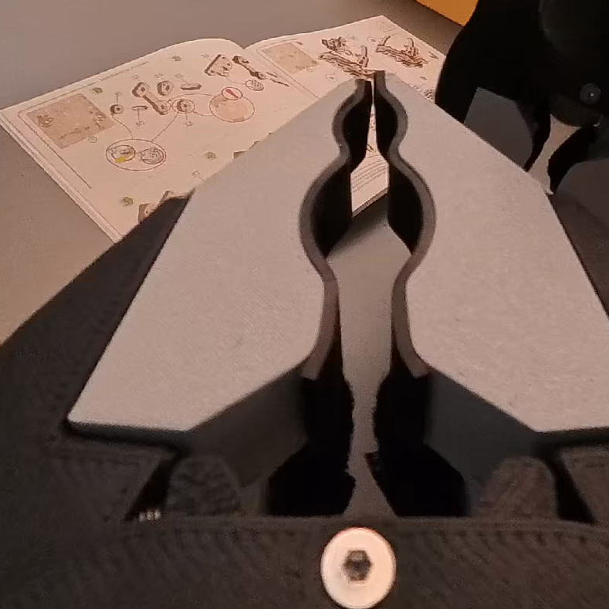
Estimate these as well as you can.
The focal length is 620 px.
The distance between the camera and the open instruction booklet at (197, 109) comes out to 299 millimetres.
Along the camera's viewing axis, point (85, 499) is 69 millimetres out.
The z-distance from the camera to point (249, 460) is 78 millimetres.
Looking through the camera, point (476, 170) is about 97 millimetres away.
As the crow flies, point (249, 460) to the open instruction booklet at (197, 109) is 253 millimetres.
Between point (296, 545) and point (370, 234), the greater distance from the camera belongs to point (370, 234).
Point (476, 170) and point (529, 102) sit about 108 millimetres from each other.
